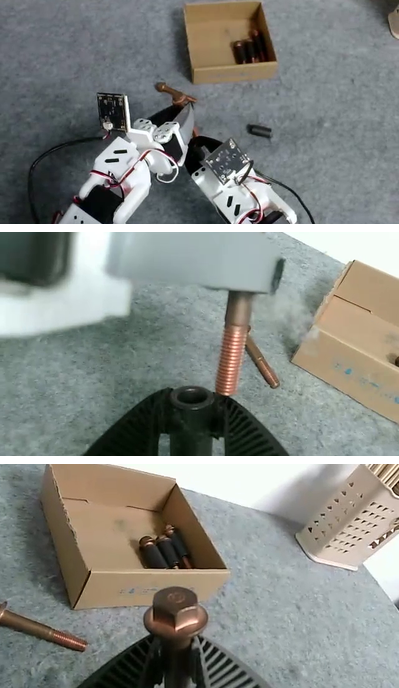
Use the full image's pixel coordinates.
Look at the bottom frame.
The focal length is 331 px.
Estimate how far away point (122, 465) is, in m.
0.47
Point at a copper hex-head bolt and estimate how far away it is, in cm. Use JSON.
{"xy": [176, 622], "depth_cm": 10.1}
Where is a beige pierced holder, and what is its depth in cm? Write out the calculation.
Position in the image: (353, 522)
Edge pixels: (323, 563), (391, 488)
Apparent span = √((391 − 323)² + (563 − 488)²) = 101 px
Real span ≈ 15.9 cm
Distance from the camera = focal length × real span / apparent span = 331 × 15.9 / 101 = 52.1 cm
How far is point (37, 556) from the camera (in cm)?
30.0
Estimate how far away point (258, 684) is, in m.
0.09
